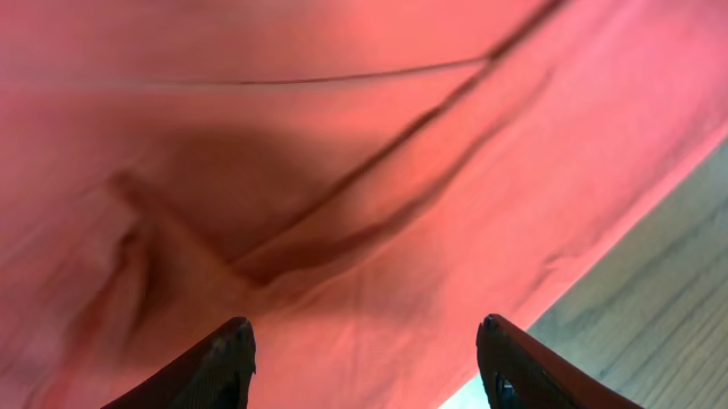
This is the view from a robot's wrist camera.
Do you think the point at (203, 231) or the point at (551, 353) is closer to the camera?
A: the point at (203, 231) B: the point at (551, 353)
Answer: B
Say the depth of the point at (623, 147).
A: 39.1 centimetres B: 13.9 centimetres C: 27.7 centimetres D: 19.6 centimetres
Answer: D
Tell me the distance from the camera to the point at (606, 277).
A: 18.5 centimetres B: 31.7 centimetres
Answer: A
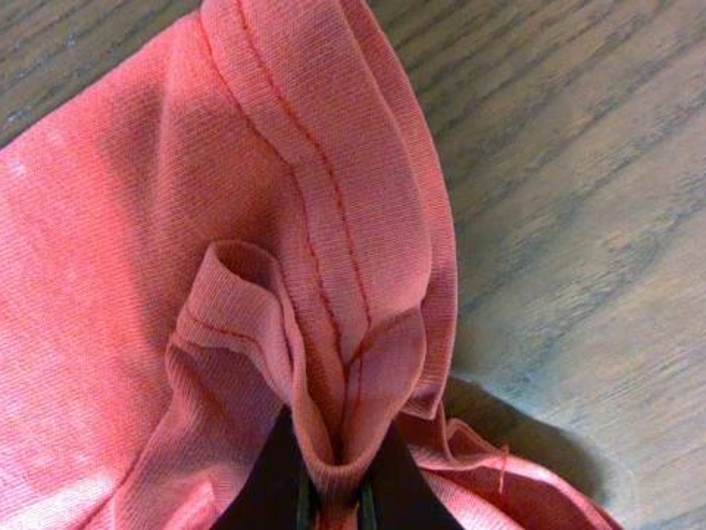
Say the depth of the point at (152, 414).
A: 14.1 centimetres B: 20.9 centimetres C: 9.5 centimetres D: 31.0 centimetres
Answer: C
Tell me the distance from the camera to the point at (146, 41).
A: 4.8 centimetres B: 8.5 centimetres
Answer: B
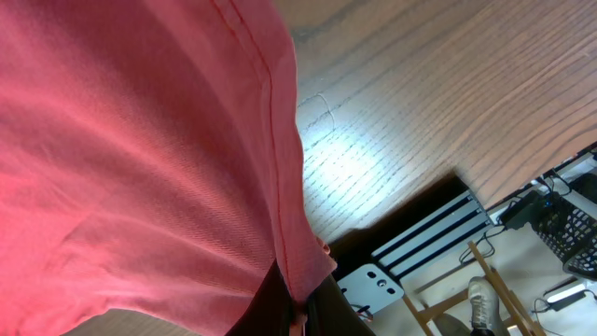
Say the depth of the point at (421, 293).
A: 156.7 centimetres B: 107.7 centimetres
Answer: A
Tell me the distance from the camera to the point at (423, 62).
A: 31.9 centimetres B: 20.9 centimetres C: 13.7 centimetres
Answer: B
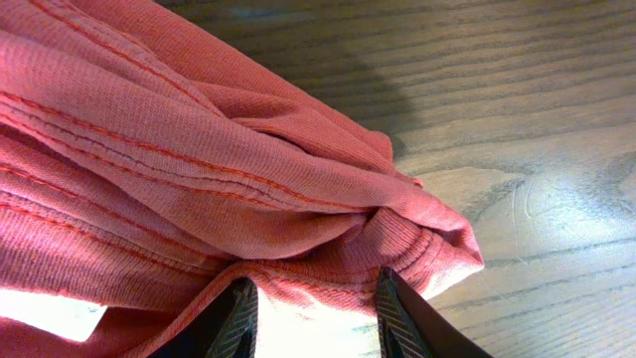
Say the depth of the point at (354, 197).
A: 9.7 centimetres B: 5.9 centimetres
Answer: A
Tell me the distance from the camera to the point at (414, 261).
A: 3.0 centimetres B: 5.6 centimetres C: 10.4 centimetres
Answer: C
